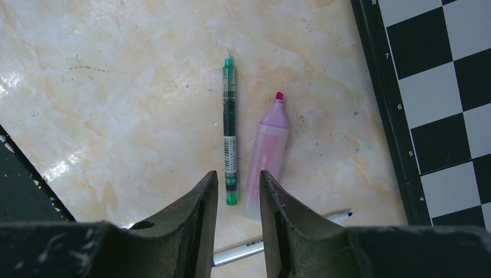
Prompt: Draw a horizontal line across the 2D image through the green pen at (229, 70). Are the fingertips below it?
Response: Yes

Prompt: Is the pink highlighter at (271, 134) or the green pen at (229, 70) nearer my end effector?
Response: The pink highlighter

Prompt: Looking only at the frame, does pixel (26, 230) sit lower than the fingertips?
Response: Yes

